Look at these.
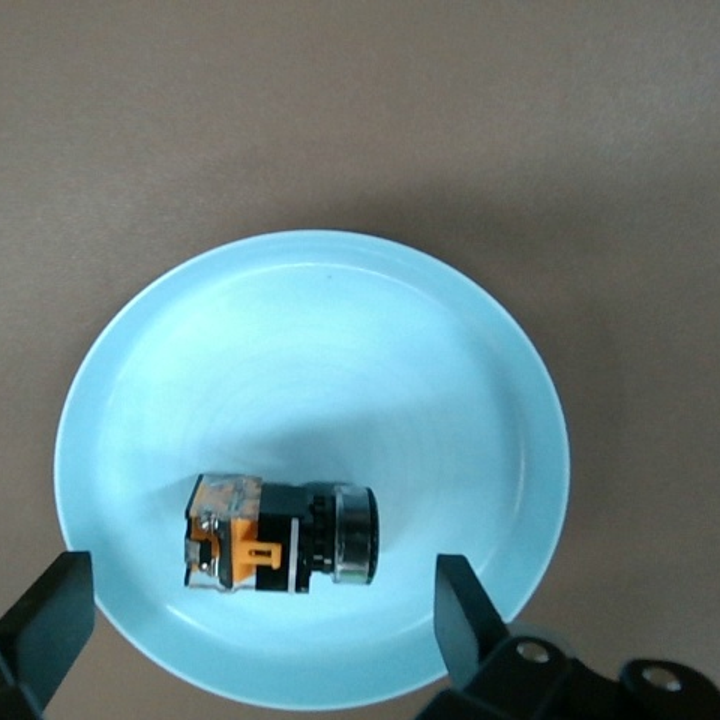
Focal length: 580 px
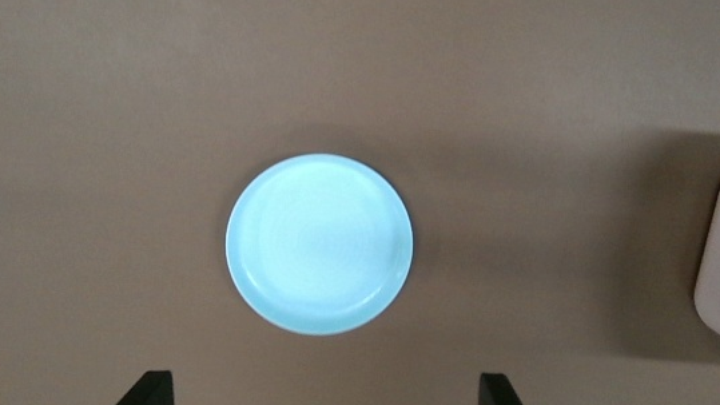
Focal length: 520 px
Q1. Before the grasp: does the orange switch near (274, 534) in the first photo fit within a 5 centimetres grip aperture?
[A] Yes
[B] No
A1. [A]

